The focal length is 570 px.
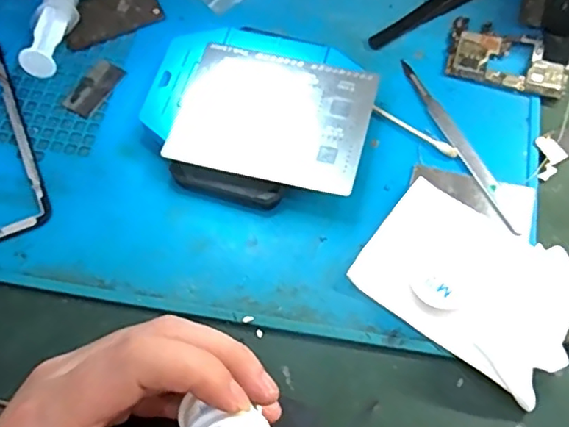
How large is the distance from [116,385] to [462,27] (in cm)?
29.5

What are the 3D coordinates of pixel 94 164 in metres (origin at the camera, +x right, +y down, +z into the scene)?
(-0.106, -0.026, 0.338)

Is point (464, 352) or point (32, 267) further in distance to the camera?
point (32, 267)

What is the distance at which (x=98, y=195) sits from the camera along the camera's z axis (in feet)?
1.076

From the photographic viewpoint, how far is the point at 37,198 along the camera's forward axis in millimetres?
323

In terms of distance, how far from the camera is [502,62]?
1.154 ft

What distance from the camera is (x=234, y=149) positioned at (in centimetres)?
30.9

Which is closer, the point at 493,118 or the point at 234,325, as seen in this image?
the point at 234,325

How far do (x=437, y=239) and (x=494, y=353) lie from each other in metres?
0.066

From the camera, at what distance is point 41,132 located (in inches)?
13.72

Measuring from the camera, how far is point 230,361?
0.738 feet

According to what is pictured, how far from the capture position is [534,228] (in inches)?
11.85

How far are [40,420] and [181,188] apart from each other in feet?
0.499

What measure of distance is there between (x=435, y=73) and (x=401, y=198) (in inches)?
3.76

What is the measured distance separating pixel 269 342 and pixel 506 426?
122mm

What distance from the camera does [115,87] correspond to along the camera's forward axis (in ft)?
1.187

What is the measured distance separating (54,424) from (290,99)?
0.201 metres

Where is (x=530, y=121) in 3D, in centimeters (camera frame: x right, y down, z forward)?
(14.5, -5.4, 33.5)

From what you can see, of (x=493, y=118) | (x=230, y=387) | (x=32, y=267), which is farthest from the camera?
(x=493, y=118)

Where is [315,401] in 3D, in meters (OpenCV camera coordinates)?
(0.015, 0.091, 0.268)

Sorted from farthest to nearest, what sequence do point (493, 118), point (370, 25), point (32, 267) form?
1. point (370, 25)
2. point (493, 118)
3. point (32, 267)

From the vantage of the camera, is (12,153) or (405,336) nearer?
(405,336)

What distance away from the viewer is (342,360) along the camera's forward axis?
277mm
